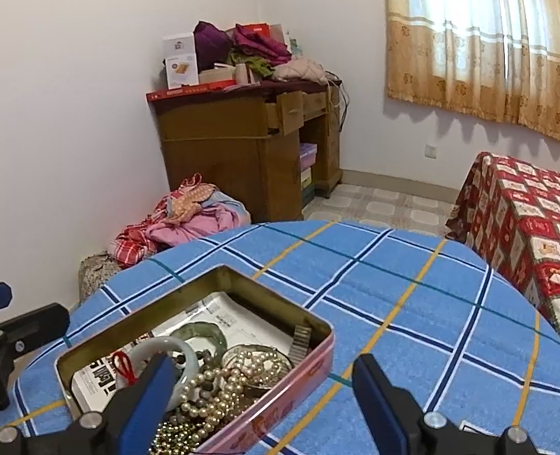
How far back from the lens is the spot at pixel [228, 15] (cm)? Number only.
159.5
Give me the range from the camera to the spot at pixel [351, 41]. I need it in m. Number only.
1.821
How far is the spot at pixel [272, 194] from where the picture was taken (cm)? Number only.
132.8
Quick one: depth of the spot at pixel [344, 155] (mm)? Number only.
2278
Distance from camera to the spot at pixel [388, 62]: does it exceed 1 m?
yes
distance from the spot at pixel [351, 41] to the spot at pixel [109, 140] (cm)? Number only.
165.8
